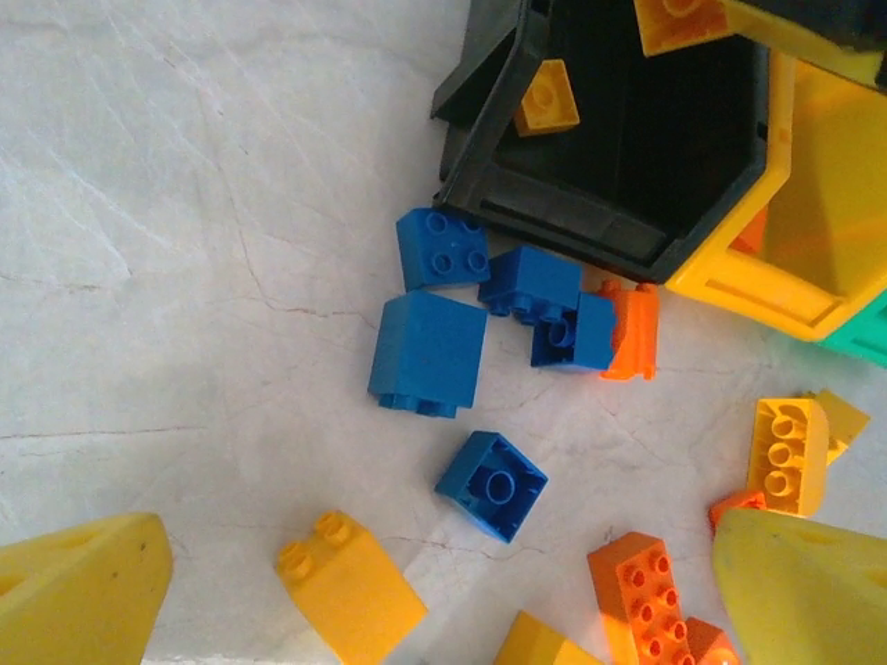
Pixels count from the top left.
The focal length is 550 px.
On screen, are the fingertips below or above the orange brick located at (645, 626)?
Above.
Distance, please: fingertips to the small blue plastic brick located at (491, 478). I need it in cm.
13.3cm.
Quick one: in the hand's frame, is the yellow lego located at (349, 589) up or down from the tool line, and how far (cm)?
Down by 8.2cm.
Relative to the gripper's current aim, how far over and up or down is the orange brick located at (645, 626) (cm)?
Right by 9.4cm and down by 15.3cm.
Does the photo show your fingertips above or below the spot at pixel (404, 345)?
Below.
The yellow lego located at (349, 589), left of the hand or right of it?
Left.
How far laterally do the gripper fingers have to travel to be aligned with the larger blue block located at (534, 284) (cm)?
Right by 4.0cm.
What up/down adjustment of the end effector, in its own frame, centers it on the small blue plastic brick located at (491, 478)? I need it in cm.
Down by 7.8cm.
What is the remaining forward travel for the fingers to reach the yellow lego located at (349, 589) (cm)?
5.6cm.
